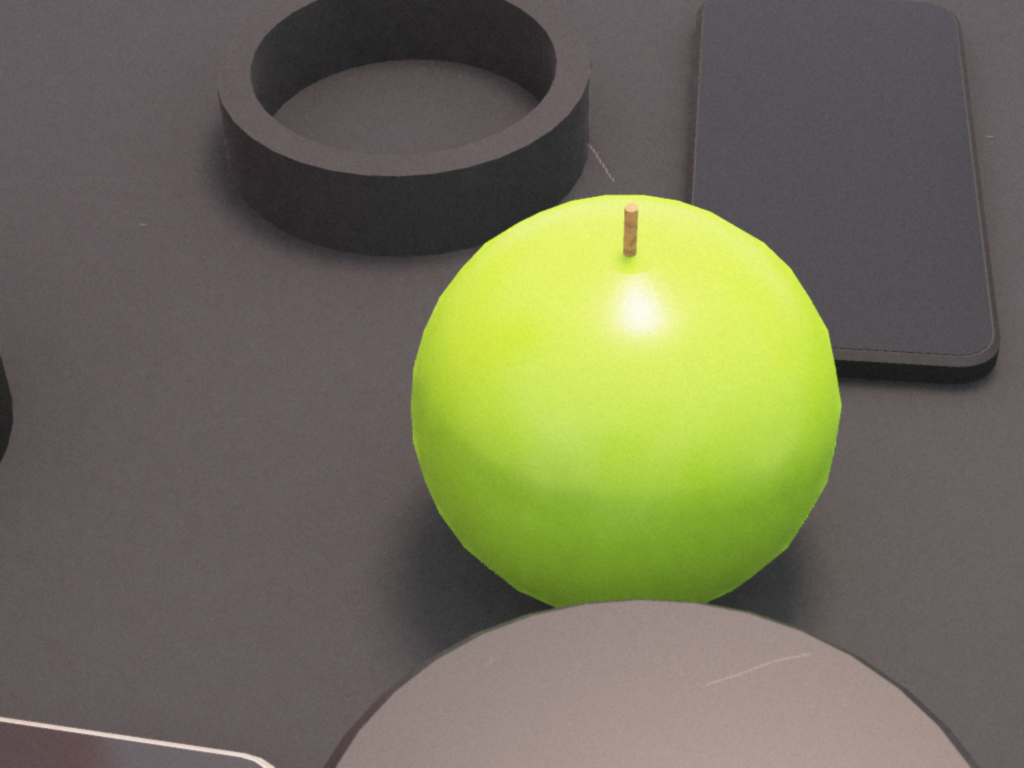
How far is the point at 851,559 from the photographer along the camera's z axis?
383 mm

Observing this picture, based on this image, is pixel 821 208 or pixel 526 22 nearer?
pixel 821 208

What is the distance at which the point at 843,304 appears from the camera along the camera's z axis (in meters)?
0.427

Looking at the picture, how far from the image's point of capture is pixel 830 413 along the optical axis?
345mm

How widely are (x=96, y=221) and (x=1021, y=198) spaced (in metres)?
0.227

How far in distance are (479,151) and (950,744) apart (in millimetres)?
269

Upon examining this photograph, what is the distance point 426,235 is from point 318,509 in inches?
3.36

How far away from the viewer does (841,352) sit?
1.366 ft

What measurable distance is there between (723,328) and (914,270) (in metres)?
0.121

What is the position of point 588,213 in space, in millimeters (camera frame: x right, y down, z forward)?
(14, -31, 349)

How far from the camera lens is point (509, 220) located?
45.7cm

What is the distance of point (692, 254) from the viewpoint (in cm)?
33.8

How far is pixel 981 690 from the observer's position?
0.359m

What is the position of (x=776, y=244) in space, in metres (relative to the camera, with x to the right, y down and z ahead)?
(0.062, -0.032, 0.443)

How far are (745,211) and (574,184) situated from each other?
0.046 metres

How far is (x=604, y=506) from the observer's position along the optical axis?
0.326m

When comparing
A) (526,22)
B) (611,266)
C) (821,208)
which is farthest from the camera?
(526,22)

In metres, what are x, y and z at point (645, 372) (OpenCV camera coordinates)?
(0.023, -0.002, 0.323)

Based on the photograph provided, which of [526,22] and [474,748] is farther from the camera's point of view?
[526,22]

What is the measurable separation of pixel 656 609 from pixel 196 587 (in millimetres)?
186

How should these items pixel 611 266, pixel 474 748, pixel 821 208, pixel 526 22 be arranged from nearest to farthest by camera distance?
pixel 474 748 → pixel 611 266 → pixel 821 208 → pixel 526 22

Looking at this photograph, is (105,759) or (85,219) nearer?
(105,759)

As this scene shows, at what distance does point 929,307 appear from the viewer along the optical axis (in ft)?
1.398
